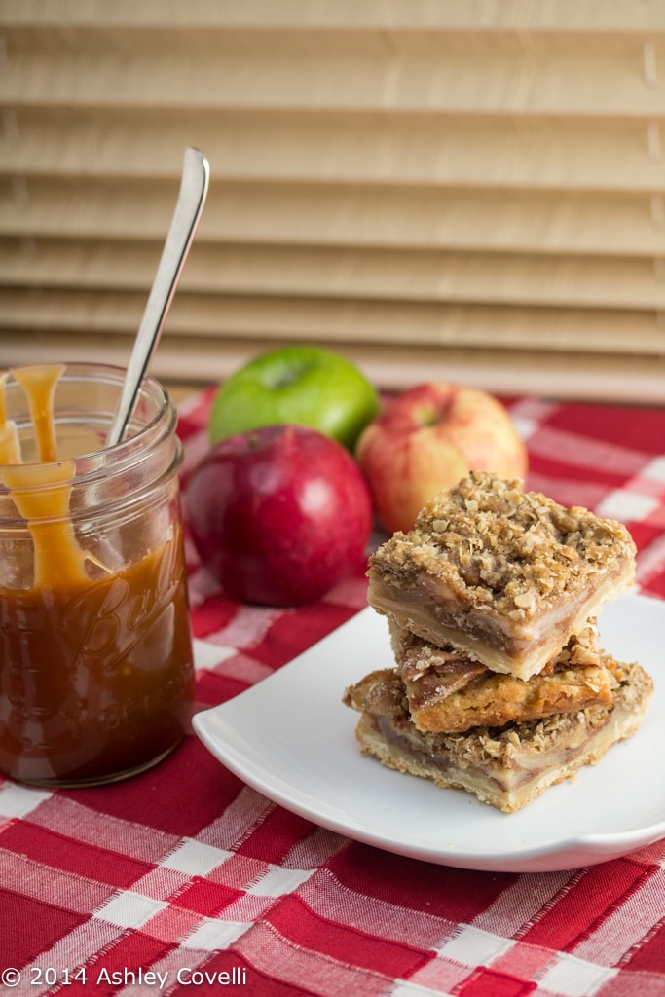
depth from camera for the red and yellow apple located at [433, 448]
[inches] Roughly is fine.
roughly 31in
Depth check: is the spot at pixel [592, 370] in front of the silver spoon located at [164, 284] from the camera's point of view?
nope
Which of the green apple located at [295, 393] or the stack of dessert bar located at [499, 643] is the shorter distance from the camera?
the stack of dessert bar
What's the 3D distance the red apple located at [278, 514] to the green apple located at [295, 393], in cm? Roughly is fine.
roughly 10cm
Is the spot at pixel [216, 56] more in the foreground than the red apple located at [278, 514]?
nope
